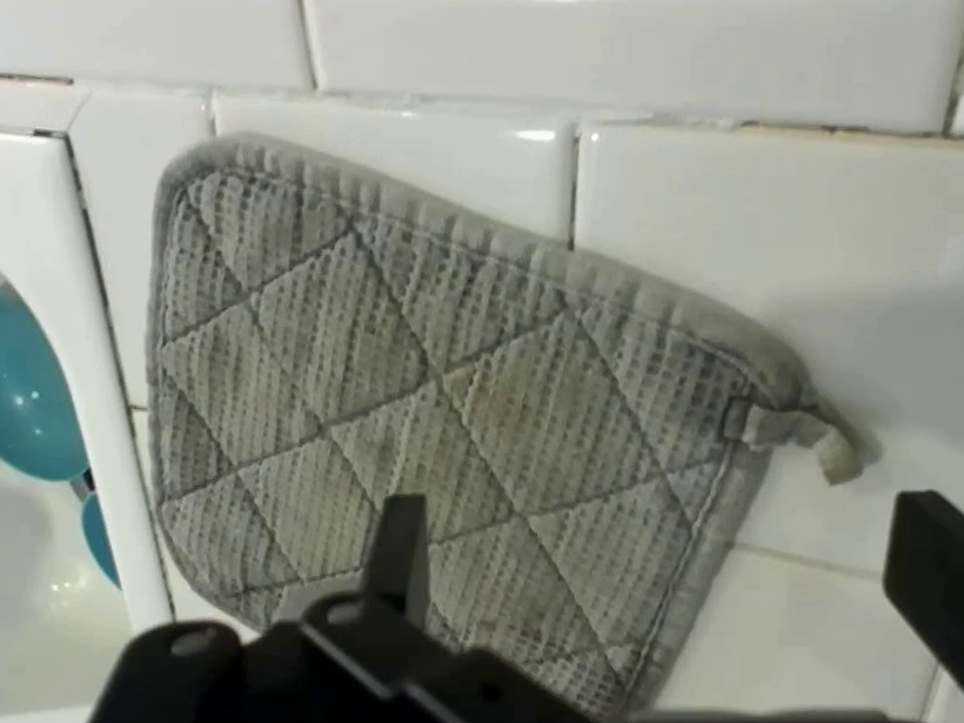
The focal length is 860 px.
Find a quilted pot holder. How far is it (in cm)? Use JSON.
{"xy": [450, 412], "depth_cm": 25.2}
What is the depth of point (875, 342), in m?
0.205
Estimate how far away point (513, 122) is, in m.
0.216
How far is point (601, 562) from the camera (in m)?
0.257
